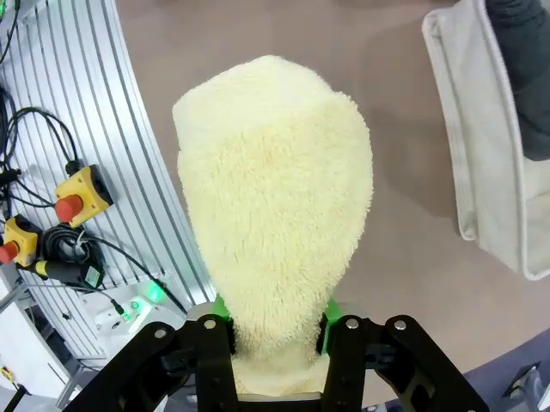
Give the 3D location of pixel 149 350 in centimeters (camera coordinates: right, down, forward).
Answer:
(-4.1, 4.5, 8.9)

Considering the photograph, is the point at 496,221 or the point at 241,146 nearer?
the point at 241,146

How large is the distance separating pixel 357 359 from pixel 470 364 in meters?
0.52

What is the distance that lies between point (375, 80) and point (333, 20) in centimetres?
7.6

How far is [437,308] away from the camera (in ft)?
1.26

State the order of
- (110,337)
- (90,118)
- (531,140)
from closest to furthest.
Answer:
(531,140) → (90,118) → (110,337)

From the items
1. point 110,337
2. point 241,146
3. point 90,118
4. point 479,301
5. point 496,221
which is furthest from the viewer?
point 110,337

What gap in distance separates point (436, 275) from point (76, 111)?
2.013 feet

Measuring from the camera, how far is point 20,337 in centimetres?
57.3

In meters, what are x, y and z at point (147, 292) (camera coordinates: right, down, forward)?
(-0.240, 0.151, 0.540)

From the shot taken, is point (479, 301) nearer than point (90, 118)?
Yes

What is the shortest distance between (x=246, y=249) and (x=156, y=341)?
0.144 ft

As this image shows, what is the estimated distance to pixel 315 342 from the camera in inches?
4.55

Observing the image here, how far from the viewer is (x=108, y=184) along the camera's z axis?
1.588 ft

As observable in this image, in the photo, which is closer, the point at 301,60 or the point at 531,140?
the point at 531,140

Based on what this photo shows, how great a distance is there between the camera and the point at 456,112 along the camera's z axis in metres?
0.28

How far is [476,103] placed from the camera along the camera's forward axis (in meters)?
0.23

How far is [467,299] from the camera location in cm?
38.0

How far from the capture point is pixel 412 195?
33.2 cm

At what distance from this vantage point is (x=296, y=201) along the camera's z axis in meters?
0.10

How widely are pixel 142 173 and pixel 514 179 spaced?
50.4 centimetres

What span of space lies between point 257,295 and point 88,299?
60.4cm

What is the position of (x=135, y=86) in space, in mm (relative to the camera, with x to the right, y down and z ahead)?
(-223, -200, 436)
